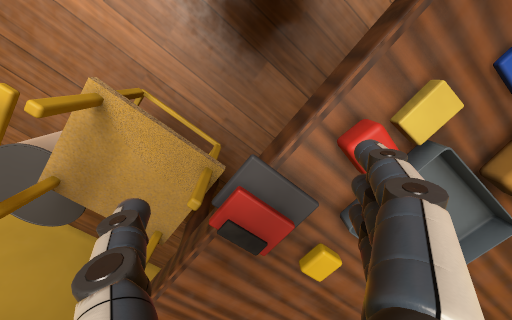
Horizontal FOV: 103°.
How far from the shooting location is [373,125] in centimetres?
28.6

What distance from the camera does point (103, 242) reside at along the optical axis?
0.093 metres

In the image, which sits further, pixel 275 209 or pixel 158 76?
pixel 158 76

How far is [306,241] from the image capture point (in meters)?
0.418

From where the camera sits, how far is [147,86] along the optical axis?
974mm

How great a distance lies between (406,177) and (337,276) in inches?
18.97

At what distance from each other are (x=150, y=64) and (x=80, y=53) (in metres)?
0.302

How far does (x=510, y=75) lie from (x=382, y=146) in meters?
0.372

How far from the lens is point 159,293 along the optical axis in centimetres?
45.8

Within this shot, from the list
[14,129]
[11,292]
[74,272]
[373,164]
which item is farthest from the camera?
[74,272]

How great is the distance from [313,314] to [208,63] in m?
1.015

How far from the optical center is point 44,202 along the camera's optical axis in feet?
2.508

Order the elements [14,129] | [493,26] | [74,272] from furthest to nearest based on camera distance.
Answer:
[74,272], [14,129], [493,26]

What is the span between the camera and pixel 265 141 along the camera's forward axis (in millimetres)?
1106

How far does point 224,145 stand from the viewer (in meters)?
1.104

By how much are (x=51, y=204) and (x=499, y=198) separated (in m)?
1.308

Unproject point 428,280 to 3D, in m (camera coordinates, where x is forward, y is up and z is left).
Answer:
(0.040, -0.024, -0.034)

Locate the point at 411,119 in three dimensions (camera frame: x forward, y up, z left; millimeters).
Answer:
(302, 60, -232)

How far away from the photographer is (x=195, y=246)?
0.414m

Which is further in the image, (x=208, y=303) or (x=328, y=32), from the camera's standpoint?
(x=328, y=32)

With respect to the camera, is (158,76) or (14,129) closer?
(158,76)

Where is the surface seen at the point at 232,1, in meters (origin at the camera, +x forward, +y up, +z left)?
(0.862, 0.673, 0.100)

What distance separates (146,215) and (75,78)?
120.6 centimetres
